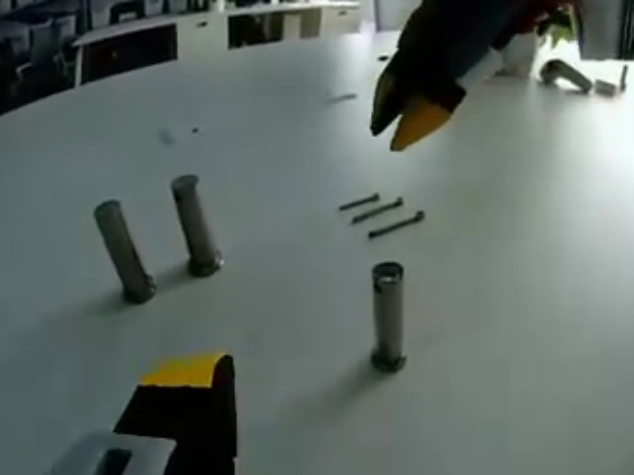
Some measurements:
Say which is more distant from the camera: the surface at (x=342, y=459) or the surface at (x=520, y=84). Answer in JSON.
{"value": "surface at (x=520, y=84)"}
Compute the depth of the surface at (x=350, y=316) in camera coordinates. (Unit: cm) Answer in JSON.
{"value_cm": 23.1}
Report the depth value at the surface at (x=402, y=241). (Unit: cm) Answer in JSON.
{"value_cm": 28.3}
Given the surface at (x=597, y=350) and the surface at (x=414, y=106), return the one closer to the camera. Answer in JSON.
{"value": "surface at (x=597, y=350)"}
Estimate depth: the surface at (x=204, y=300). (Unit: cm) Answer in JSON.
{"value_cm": 24.9}
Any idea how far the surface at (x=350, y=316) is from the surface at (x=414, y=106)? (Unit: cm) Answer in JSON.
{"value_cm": 14.8}
